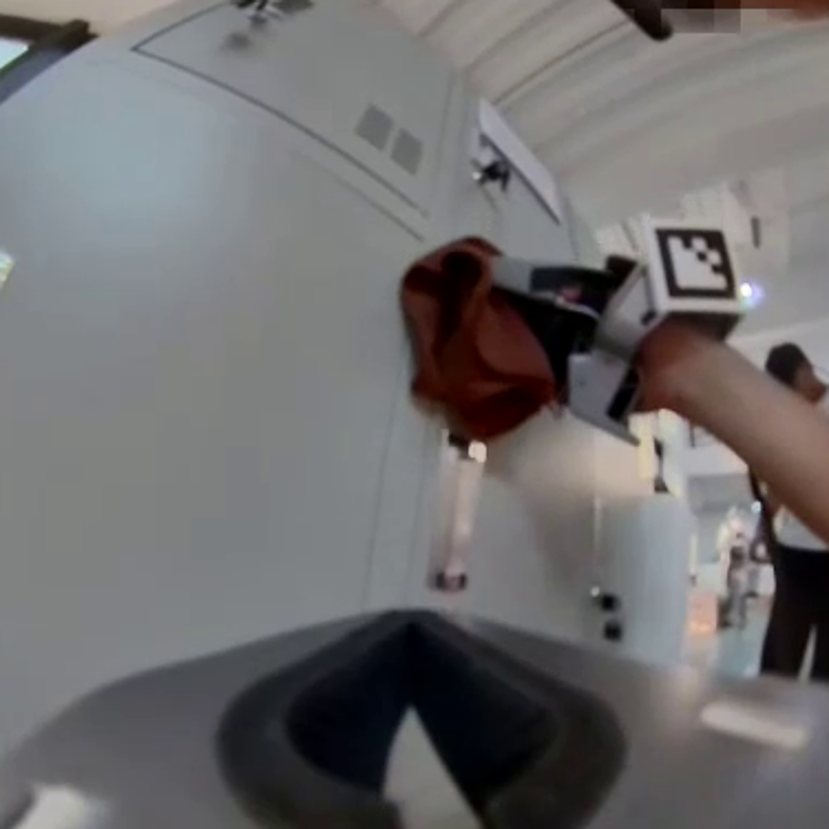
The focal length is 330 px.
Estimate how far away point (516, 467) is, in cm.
28.3
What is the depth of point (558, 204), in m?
0.489
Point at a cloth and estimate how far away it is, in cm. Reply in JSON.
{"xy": [483, 370], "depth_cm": 21.0}
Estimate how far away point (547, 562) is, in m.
0.306
